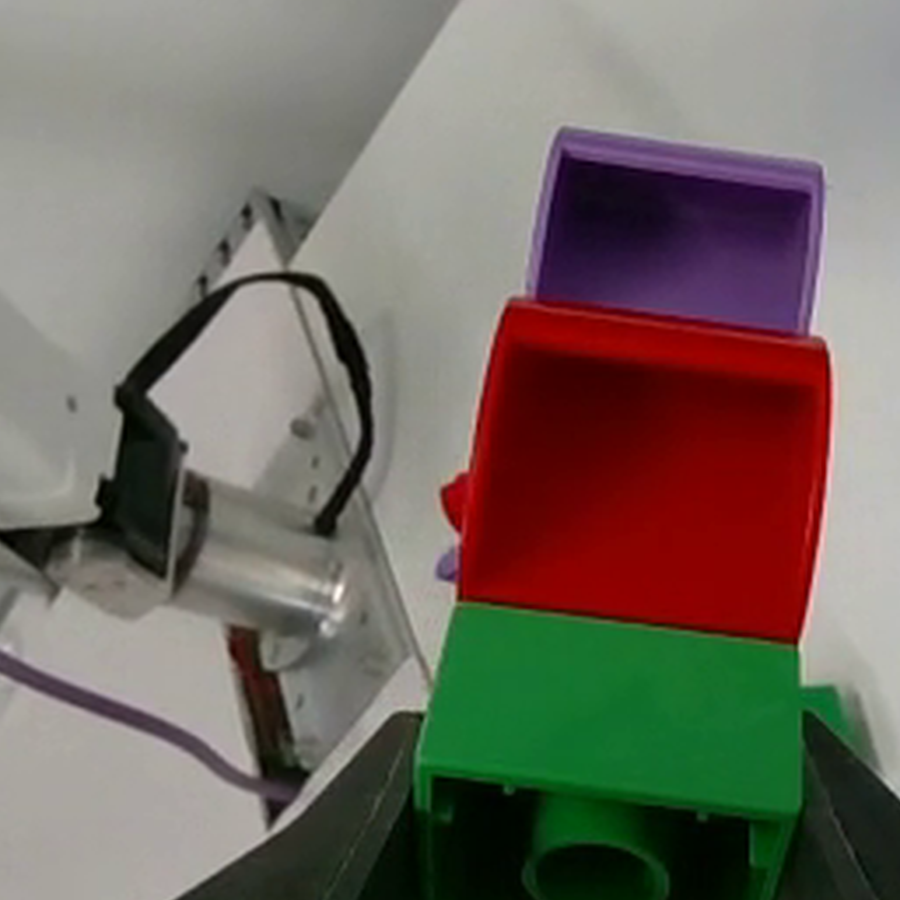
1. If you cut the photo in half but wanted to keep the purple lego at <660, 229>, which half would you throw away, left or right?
Left.
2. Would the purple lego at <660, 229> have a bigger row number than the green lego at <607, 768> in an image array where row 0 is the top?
No.
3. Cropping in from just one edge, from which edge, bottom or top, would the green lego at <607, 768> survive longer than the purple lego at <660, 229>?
Top.
